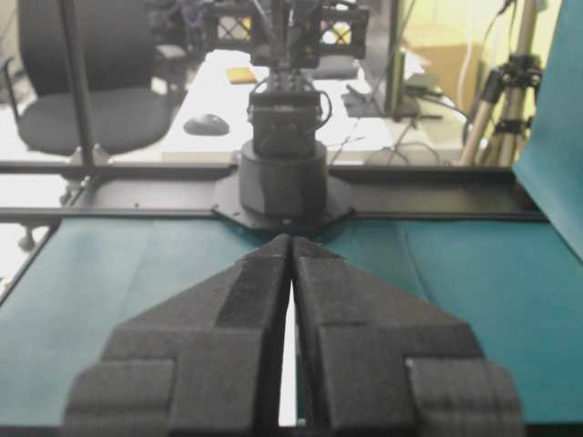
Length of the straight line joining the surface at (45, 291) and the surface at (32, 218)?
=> roughly 15.3 centimetres
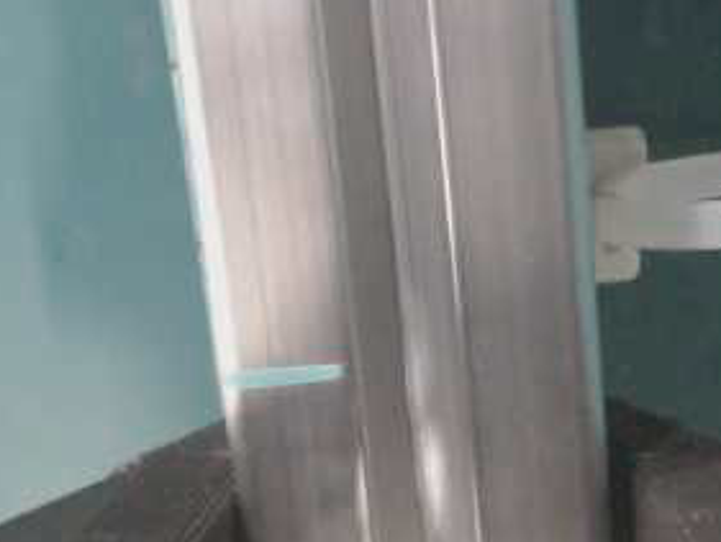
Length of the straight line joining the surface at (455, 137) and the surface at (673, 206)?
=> roughly 5.9 centimetres
